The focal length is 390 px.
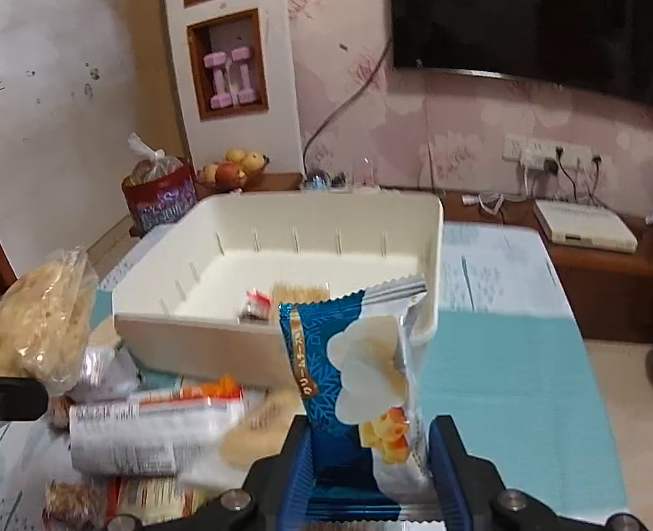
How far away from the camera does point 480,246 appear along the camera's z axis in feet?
1.66

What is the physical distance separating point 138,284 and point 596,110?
4.799 feet

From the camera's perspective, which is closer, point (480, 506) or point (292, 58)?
point (480, 506)

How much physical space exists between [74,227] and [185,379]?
2.21 meters

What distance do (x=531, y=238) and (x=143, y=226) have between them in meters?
1.09

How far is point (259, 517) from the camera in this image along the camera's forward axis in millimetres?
65

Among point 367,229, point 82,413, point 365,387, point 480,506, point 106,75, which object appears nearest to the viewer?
point 480,506

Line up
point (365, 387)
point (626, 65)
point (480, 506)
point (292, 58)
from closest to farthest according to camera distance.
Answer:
point (480, 506) < point (365, 387) < point (626, 65) < point (292, 58)

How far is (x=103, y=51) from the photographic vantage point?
6.387 feet

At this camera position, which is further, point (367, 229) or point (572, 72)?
point (572, 72)

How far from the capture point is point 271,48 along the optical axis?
1188 mm

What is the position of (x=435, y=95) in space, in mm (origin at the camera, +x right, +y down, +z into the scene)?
(362, -611, 1239)

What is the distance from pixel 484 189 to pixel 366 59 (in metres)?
0.65

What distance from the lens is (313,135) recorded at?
1441 millimetres

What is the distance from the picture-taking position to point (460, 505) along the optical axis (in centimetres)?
6.7

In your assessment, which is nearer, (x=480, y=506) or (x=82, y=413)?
(x=480, y=506)

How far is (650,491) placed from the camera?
0.66 metres

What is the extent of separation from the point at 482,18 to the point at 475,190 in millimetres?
658

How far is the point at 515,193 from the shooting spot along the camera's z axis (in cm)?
134.1

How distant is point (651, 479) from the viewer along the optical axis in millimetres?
692

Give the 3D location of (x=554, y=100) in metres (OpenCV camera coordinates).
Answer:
(0.767, -0.618, 1.114)

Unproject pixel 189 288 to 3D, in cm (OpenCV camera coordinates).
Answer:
(-17.9, 2.5, 48.5)

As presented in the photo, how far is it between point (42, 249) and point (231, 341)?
85.14 inches
